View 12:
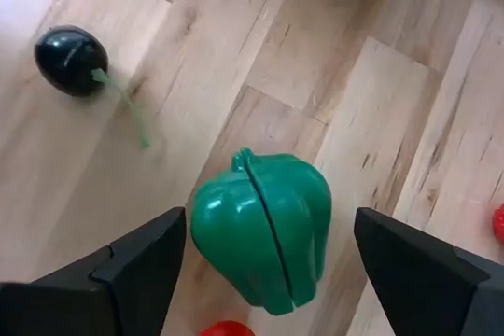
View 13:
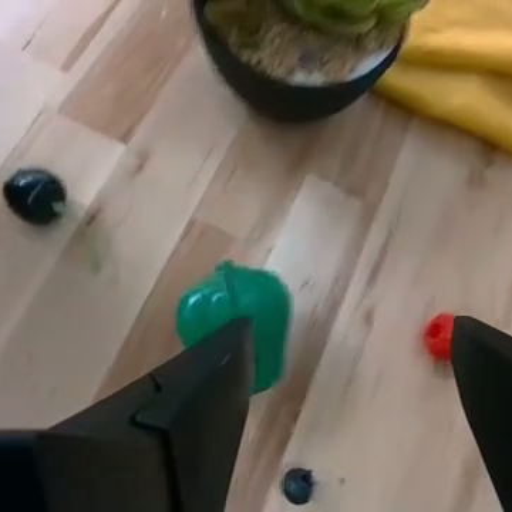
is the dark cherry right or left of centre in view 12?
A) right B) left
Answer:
B)
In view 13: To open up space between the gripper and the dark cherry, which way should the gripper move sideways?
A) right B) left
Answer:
A)
